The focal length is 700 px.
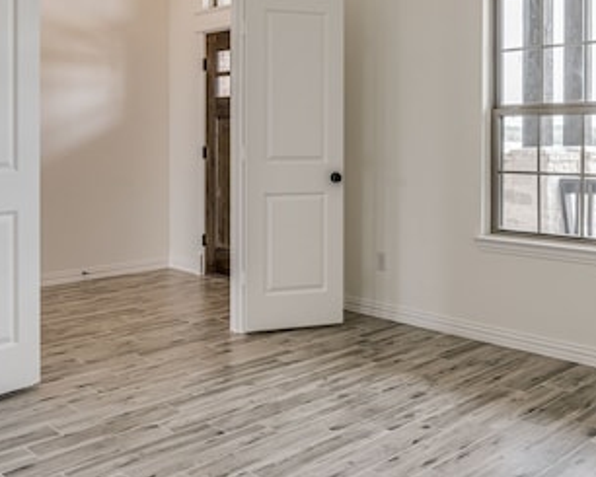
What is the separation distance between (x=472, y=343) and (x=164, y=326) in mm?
1975

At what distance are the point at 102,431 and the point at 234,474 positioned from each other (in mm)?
717

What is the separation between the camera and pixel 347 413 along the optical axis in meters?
3.21

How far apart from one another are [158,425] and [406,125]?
2.46 meters

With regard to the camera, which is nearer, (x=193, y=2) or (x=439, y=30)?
(x=439, y=30)

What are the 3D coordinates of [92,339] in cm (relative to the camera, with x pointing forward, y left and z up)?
(444, 122, -59)

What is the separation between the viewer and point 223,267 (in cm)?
640

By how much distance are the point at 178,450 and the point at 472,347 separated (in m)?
1.97

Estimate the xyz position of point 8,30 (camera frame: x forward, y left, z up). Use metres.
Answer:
(3.29, 1.34, 0.98)

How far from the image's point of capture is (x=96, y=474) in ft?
8.98

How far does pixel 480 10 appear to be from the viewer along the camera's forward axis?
404 centimetres

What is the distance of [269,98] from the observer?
4.33m

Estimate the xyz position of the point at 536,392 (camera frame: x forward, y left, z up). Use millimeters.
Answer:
(3413, -1168, -740)

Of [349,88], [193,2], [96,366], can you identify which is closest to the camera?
[96,366]

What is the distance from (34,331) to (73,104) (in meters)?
2.93

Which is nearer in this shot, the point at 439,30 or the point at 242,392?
the point at 242,392

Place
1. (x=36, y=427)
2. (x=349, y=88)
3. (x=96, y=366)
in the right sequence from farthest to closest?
(x=349, y=88)
(x=96, y=366)
(x=36, y=427)

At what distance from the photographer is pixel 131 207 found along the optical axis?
6453mm

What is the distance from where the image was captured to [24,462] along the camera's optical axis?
2.86m

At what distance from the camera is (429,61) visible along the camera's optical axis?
4.36 metres

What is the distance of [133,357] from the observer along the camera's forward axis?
4.09 m

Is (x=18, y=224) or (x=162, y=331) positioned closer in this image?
(x=18, y=224)

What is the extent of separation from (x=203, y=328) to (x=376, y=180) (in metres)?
1.51
